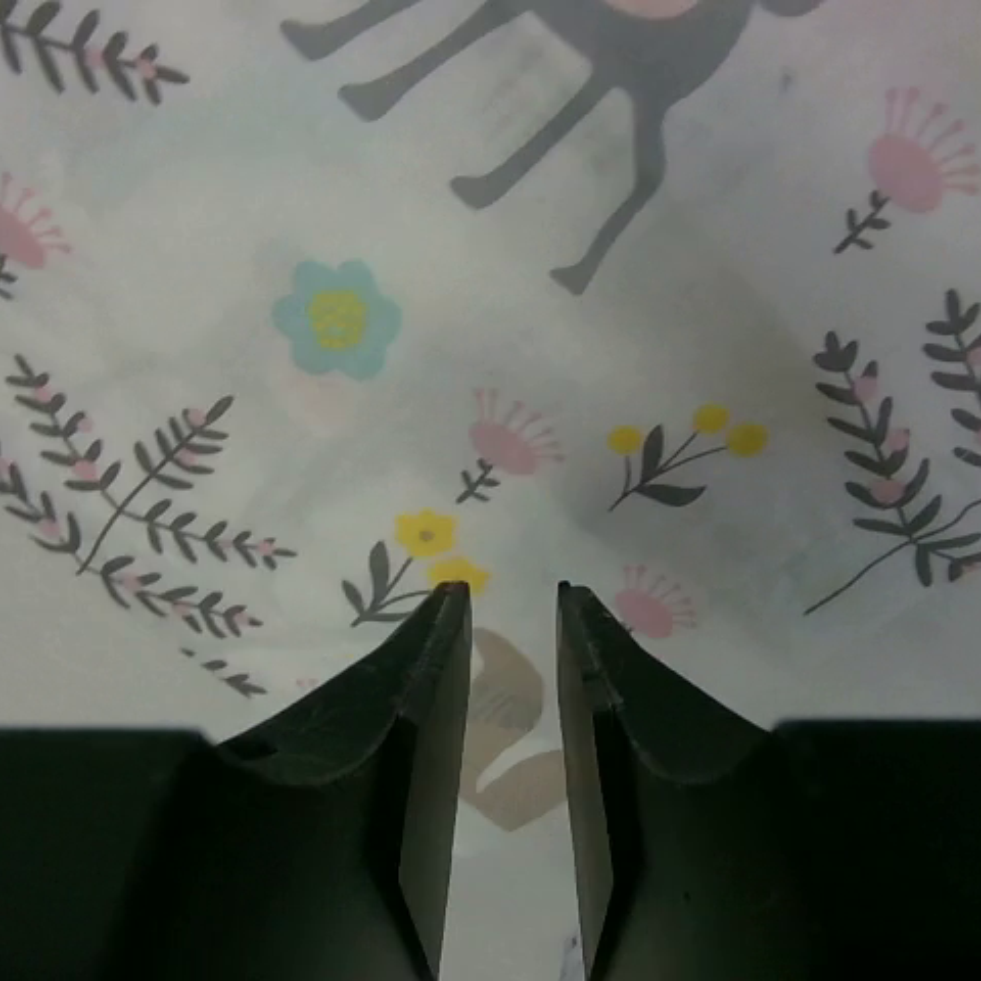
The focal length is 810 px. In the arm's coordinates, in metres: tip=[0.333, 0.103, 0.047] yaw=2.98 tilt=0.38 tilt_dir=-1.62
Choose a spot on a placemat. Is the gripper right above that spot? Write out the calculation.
Placemat: pixel (477, 266)
Going straight down, the gripper lands at: (520, 491)
Offset right in the image ≈ -0.008 m
Offset up in the image ≈ 0.051 m
Image right, in the arm's axes = (cos(yaw), sin(yaw)) = (cos(2.98), sin(2.98)) = (-0.987, 0.161)
Image up, in the arm's axes = (-sin(yaw), cos(yaw)) = (-0.161, -0.987)
Move = offset right × image right + offset up × image up = -0.008 × (-0.987, 0.161) + 0.051 × (-0.161, -0.987) = (0.000, -0.052) m
New position = tip + move = (0.333, 0.103) + (0.000, -0.052) = (0.333, 0.051) m
Distance to move = √(0.000² + (-0.052)²) = 0.052 m
Lined up (within 0.02 m)? 0.052 ≥ 0.02, so no
